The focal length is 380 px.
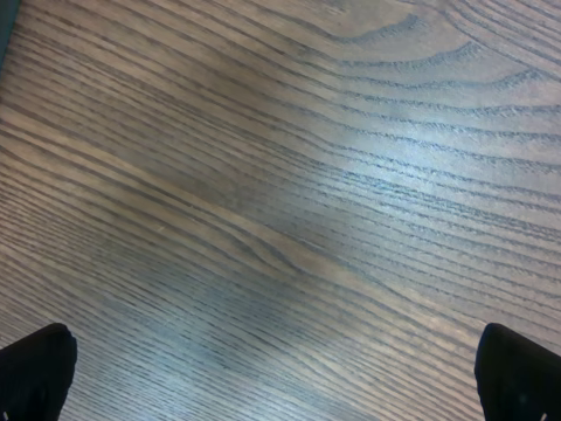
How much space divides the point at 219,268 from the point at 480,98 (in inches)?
6.08

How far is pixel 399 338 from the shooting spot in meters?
0.20

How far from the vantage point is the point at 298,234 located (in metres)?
0.20

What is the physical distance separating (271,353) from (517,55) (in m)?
0.19

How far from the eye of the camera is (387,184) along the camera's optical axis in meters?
0.19

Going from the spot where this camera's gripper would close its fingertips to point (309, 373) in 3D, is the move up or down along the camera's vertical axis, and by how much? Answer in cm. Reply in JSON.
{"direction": "down", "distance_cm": 5.4}

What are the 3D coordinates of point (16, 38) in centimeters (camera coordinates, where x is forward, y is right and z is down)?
(18.5, -13.2, -8.7)

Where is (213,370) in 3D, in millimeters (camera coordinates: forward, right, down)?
(205, -37, 87)

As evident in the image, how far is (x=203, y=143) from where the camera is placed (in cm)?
19.0

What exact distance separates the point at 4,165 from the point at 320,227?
168 millimetres

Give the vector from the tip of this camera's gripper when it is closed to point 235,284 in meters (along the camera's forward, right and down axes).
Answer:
(0.104, -0.020, 0.005)

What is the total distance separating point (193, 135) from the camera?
0.622ft

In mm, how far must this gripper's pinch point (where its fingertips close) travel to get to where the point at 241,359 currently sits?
120

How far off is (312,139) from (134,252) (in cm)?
10.9

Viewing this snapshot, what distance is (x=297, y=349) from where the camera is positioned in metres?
0.20

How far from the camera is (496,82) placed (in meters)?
0.18

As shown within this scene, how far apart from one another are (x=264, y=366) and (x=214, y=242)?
0.07m

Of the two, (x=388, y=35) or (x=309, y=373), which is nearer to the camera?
(x=388, y=35)

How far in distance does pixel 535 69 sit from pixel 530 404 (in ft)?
0.55

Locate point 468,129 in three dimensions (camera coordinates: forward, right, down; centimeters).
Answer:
(18.7, 9.1, -4.0)

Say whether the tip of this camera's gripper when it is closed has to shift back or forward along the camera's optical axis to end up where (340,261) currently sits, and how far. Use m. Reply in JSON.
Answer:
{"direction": "forward", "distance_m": 0.101}

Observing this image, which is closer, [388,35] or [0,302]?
[388,35]

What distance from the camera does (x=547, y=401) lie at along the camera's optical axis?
2.66 inches

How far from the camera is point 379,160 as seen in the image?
189mm
